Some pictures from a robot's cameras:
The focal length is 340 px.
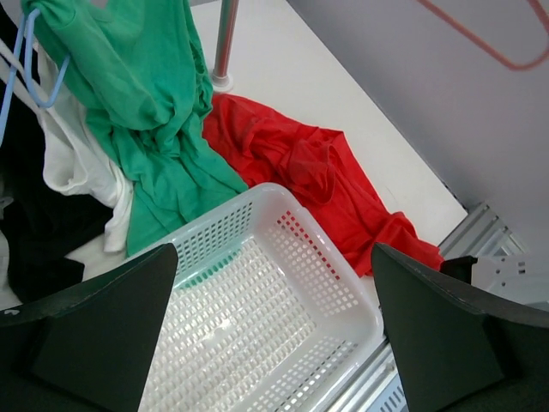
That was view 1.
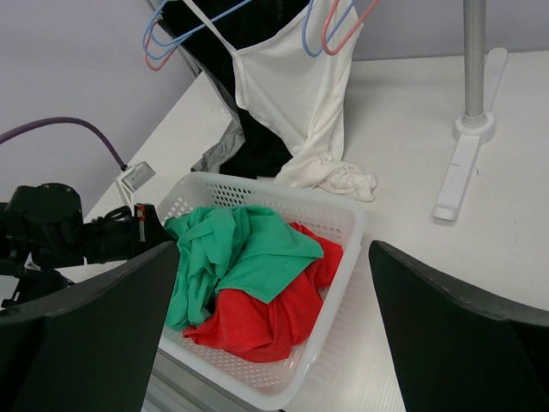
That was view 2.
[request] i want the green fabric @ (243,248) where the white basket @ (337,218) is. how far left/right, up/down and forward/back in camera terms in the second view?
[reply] Right: 0.126 metres, up: 0.039 metres and forward: 0.024 metres
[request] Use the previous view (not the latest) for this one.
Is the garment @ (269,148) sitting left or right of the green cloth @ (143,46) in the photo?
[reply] Right
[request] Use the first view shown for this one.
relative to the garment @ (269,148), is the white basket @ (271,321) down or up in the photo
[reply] Down
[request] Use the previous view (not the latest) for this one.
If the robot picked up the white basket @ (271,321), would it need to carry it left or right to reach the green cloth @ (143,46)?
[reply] Left
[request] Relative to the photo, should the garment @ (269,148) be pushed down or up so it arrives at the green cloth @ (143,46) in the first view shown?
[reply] Up
